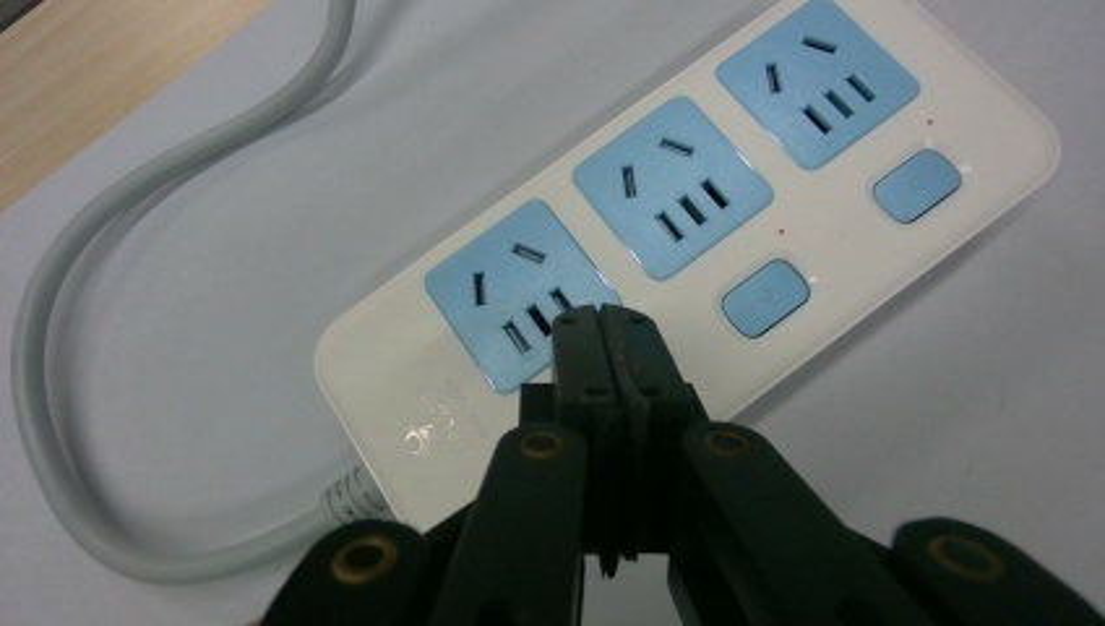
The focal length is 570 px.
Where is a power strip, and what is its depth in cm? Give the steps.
Position in the image: (764, 199)
Opposite edges: (377, 479), (970, 54)
Span in the image = sqrt((970 - 377)**2 + (479 - 54)**2) = 730 px
True span ~ 16.7 cm
Depth = focal length * true span / span in the image = 570 * 16.7 / 730 = 13.0 cm
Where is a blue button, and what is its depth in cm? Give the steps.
Position in the image: (770, 296)
Opposite edges: (734, 322), (796, 275)
Span in the image = sqrt((796 - 734)**2 + (322 - 275)**2) = 78 px
True span ~ 1.7 cm
Depth = focal length * true span / span in the image = 570 * 1.7 / 78 = 12.4 cm
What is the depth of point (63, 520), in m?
0.15
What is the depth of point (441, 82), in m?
0.18
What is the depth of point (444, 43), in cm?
18.3
